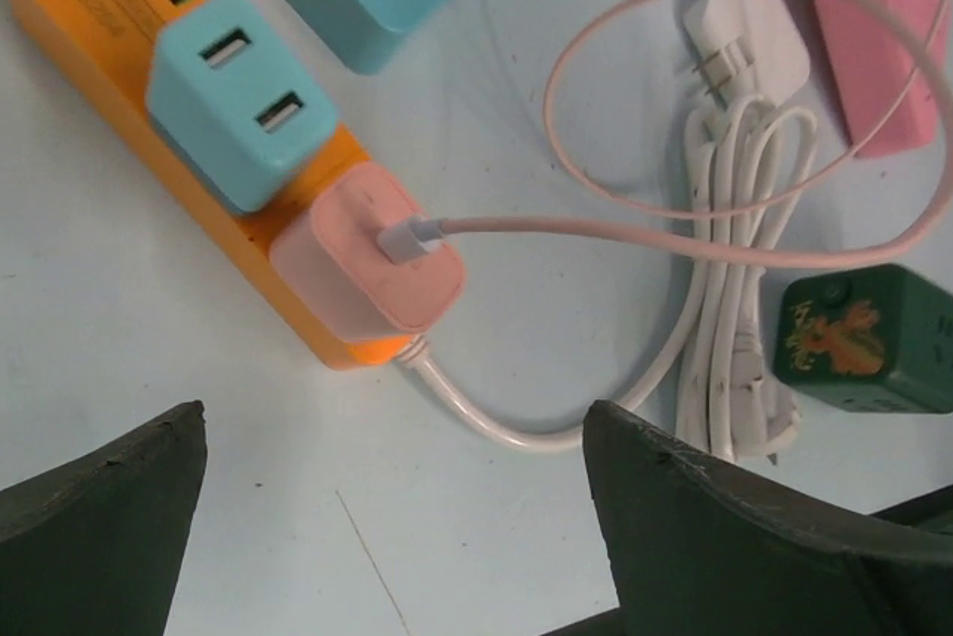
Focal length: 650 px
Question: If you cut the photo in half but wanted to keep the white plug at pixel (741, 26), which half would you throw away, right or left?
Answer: Left.

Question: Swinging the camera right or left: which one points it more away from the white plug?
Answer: Left.

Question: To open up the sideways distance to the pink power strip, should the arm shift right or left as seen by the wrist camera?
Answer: Left.

